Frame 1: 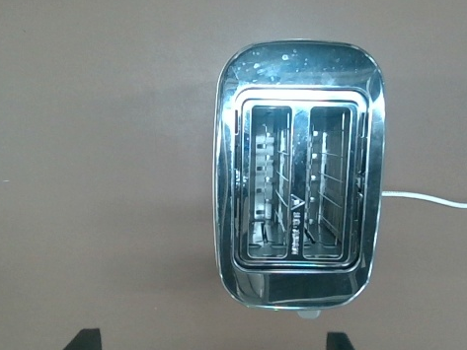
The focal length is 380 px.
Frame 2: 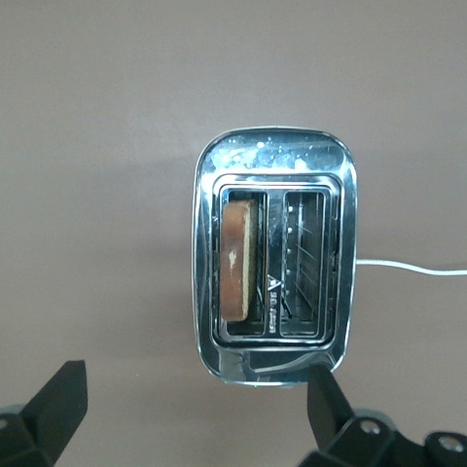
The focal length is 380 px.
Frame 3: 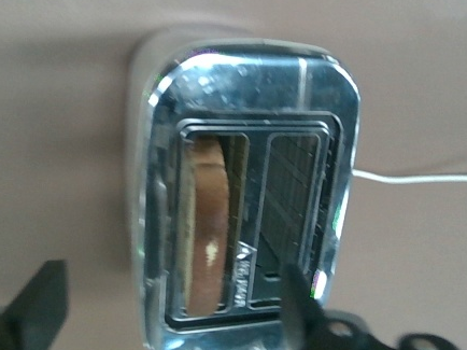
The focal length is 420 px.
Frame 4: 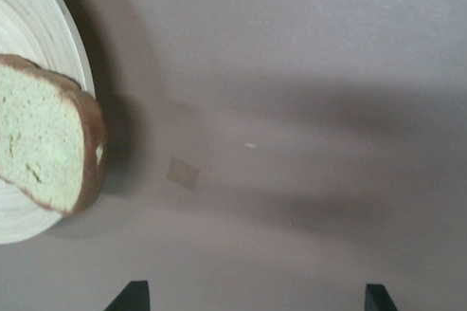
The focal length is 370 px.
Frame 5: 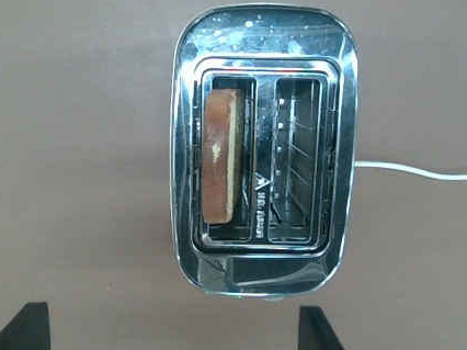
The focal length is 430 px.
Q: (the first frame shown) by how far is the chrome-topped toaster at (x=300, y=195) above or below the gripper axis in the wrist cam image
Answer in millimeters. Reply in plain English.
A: I'd say 43 millimetres up.
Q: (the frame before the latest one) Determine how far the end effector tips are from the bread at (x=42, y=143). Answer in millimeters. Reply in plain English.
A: 235 millimetres in a straight line.
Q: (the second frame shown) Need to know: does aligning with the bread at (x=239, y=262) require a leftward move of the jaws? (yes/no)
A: no
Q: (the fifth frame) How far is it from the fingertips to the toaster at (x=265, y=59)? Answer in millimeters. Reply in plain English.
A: roughly 230 millimetres
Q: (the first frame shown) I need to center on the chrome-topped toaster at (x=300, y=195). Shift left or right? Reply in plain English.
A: From what I can see, right.
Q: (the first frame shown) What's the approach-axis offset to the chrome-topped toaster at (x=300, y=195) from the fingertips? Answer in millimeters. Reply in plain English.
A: About 192 millimetres.
